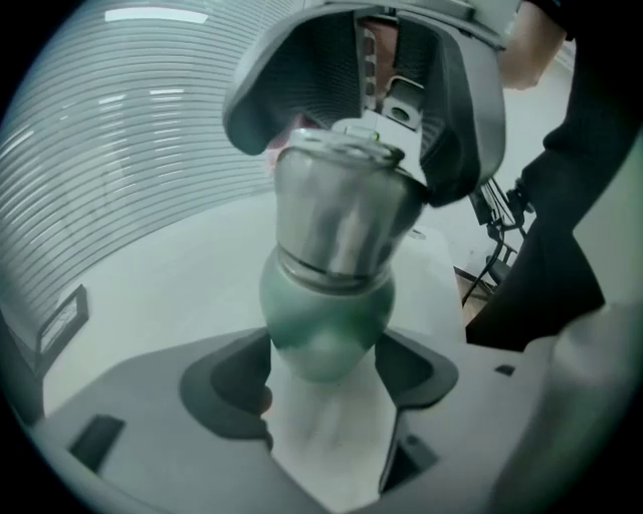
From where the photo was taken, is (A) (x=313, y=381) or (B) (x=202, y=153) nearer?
(A) (x=313, y=381)

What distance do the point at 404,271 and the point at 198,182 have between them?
536mm

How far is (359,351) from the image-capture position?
7.5 centimetres

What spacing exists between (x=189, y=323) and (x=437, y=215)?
1.540 metres

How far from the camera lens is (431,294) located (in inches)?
7.46

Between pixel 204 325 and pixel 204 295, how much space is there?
0.140 ft

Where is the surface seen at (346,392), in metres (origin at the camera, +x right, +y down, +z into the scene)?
(0.019, 0.111, 0.098)

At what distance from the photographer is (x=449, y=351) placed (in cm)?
12.0

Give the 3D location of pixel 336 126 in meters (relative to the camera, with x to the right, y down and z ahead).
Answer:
(0.074, -0.694, 0.665)

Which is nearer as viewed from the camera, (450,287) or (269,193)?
(450,287)

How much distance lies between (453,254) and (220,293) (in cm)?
174.6

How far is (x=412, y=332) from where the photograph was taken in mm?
142

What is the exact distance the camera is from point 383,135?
3.586 feet

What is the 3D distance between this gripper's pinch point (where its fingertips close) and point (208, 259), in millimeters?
212

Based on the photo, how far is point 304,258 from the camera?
0.049 metres

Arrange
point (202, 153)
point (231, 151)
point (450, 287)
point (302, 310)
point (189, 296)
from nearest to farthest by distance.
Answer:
point (302, 310) → point (189, 296) → point (450, 287) → point (202, 153) → point (231, 151)

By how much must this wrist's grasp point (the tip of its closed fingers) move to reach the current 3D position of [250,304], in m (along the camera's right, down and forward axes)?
(-0.087, 0.001, 0.045)

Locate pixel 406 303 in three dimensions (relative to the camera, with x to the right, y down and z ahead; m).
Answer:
(0.108, 0.061, 0.175)

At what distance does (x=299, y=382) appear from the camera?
10.2 centimetres

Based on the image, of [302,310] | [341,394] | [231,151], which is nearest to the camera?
[302,310]

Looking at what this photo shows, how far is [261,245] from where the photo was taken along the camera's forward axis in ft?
0.821

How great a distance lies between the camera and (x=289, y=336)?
0.069 metres

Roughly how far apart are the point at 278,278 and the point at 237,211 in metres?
0.400

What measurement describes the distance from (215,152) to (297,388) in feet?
1.770

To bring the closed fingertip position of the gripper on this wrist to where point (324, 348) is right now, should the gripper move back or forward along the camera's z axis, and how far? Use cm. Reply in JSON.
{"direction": "back", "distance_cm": 4.5}

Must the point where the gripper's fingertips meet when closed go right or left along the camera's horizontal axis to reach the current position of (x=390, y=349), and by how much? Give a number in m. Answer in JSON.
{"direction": "right", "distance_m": 0.029}

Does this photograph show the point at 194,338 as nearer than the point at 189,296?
Yes
